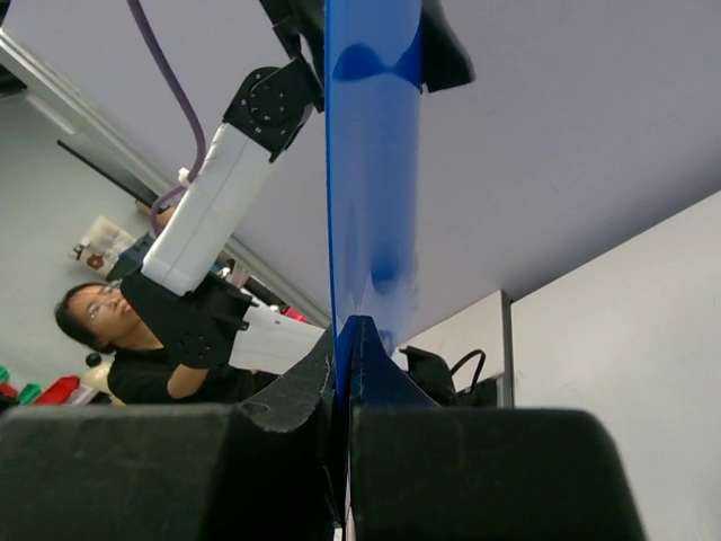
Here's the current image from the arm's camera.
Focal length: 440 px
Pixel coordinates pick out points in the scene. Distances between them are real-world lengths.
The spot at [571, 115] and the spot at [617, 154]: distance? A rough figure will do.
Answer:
approximately 9 cm
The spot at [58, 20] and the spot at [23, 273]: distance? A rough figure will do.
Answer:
approximately 292 cm
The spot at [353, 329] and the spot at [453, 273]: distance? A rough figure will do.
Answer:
approximately 67 cm
